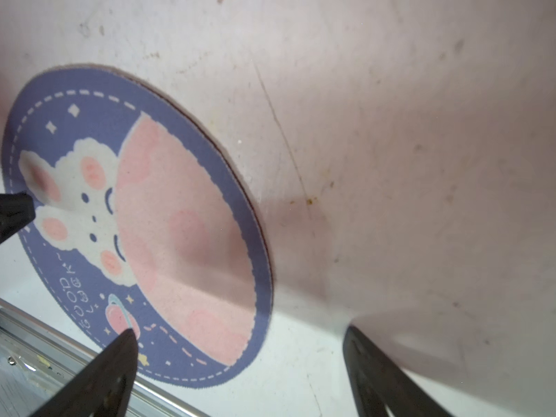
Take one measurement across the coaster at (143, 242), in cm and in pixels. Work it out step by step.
Actual size ≈ 17.4 cm
Edge pixels: (35, 77), (238, 373)
Apparent size = √((238 - 35)² + (373 - 77)²) = 359 px
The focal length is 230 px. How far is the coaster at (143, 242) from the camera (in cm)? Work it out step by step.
Depth = focal length × actual size / apparent size = 230 × 17.4 / 359 = 11.1 cm
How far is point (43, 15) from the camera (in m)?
0.097
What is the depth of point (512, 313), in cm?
7.3
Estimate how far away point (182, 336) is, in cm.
13.8
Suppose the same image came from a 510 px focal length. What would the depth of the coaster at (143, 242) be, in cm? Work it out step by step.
Depth = focal length × actual size / apparent size = 510 × 17.4 / 359 = 24.7 cm
